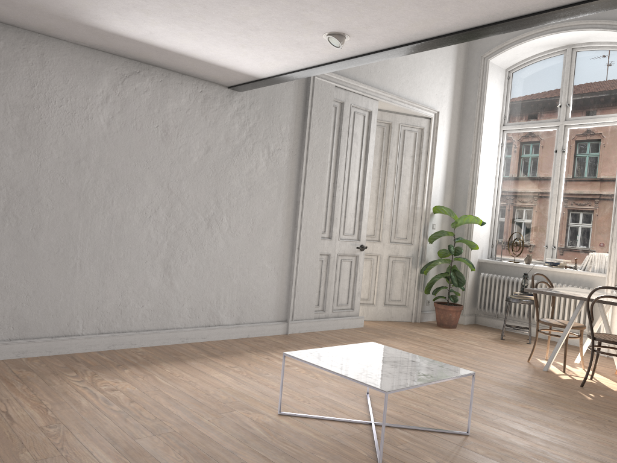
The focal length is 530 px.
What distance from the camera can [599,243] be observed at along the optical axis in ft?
22.3

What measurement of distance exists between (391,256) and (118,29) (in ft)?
15.1

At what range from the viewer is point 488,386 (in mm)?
4472

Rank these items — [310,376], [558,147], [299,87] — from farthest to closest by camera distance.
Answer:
[558,147] → [299,87] → [310,376]

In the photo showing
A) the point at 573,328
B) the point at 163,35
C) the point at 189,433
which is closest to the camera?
the point at 189,433

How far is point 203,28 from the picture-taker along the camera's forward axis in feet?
11.8

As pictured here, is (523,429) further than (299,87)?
No

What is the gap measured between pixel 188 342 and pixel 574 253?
508 centimetres

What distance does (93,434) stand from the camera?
283 cm

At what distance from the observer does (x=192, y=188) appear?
16.3 ft

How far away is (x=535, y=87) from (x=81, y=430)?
281 inches

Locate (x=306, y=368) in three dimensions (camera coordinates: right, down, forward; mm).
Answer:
(-13, 1118, 4511)

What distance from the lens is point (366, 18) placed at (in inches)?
125

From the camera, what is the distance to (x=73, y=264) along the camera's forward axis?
14.2 feet

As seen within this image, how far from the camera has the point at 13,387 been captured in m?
3.42

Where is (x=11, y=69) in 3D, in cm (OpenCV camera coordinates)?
(-218, -122, 392)

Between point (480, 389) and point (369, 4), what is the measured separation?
308cm

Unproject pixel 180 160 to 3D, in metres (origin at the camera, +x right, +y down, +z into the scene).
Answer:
(-1.17, -0.69, 4.87)

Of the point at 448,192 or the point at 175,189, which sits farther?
the point at 448,192

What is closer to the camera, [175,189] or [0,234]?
[0,234]

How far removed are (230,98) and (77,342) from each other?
2.61 m

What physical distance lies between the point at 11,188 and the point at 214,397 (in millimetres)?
2171

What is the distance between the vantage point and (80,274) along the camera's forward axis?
4.36 metres
